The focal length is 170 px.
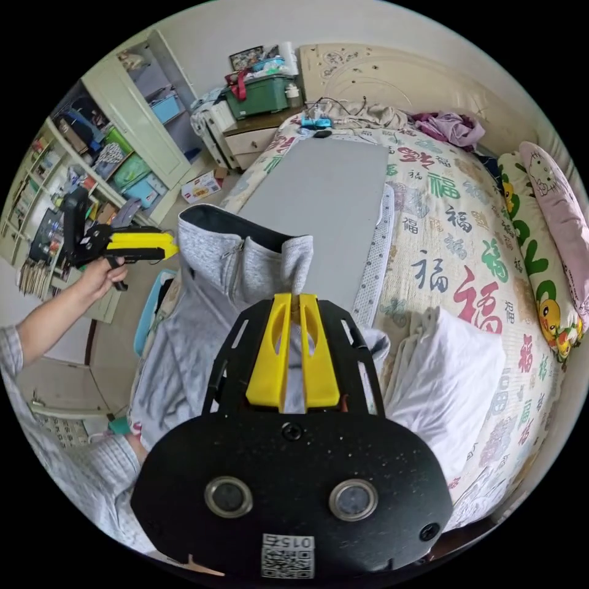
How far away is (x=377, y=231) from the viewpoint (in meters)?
0.386

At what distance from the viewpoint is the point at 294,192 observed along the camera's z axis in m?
0.479

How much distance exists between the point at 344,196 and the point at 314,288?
30.5 centimetres

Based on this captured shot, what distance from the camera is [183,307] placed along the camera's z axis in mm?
411

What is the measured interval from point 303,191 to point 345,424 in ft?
1.872

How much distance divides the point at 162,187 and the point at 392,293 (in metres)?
2.108

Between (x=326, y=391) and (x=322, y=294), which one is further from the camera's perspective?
(x=322, y=294)

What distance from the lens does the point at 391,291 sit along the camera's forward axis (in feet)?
1.105

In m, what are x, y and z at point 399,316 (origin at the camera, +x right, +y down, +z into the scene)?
(0.213, 0.033, 0.316)

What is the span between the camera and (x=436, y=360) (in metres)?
0.219

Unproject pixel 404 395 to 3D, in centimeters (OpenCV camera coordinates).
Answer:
(19.3, 16.9, 24.3)

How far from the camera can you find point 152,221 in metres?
1.188

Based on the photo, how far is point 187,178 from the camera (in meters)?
1.371

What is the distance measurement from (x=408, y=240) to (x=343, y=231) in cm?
17.1

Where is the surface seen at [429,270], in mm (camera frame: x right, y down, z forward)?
(315, -68, 332)

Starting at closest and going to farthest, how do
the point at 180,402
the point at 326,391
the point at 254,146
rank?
the point at 326,391 → the point at 180,402 → the point at 254,146

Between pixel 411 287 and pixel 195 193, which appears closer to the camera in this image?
pixel 411 287

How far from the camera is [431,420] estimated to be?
20.0cm

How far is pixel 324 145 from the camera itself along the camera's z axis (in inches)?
22.15

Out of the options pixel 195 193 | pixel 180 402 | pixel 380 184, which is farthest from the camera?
pixel 195 193

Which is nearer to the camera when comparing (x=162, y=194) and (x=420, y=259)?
(x=420, y=259)

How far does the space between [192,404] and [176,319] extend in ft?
0.737
